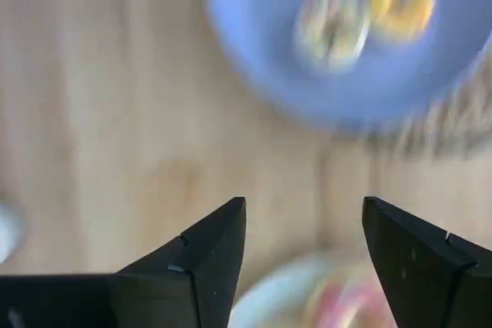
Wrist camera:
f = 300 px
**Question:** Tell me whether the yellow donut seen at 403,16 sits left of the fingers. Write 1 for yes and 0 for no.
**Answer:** 0

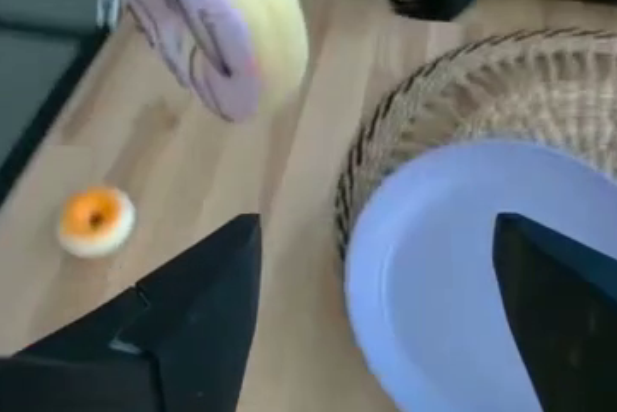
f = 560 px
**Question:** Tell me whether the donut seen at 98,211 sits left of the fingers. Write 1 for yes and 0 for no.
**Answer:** 1

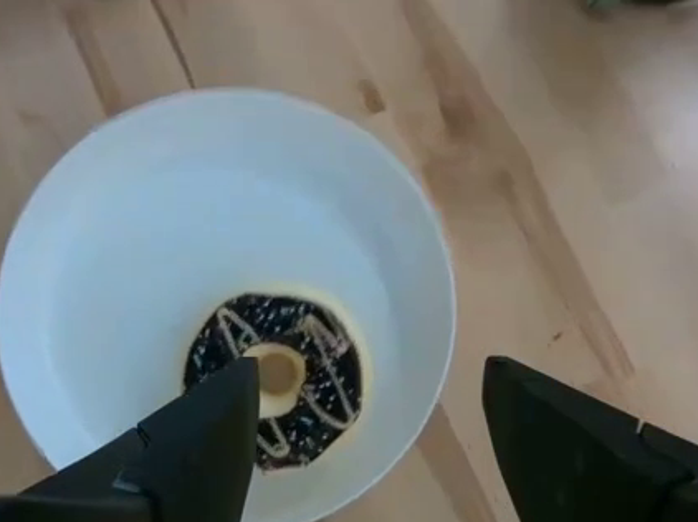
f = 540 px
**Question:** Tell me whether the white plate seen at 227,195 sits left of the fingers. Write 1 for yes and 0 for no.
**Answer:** 1

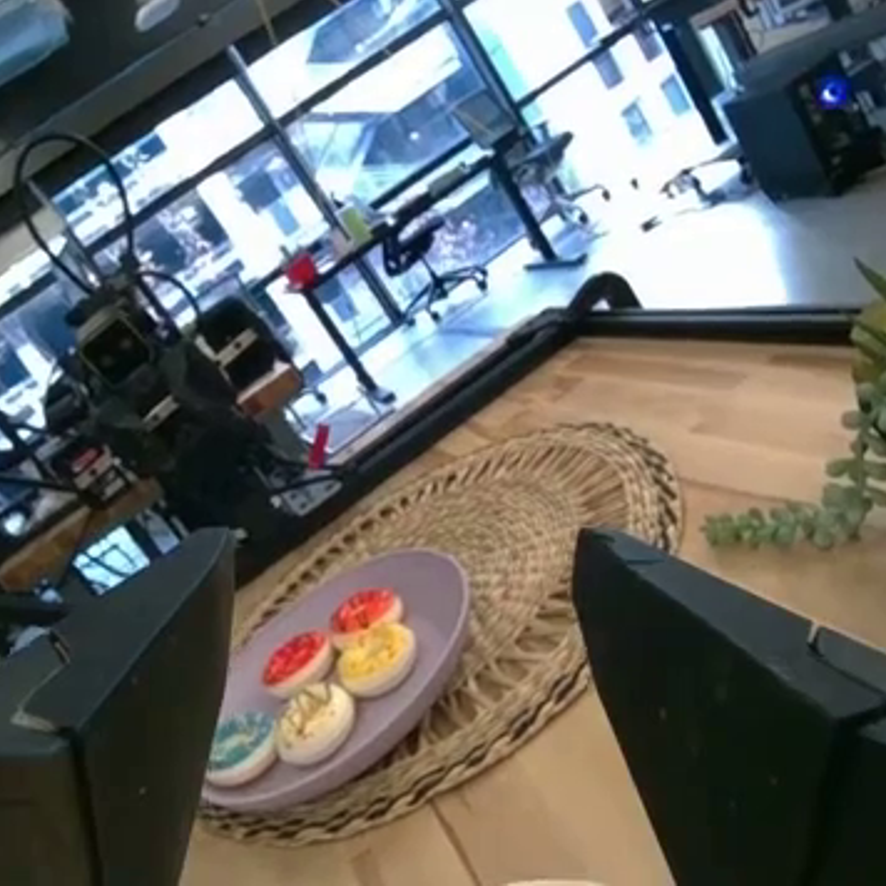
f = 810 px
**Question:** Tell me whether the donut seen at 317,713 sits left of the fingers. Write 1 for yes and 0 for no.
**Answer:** 1

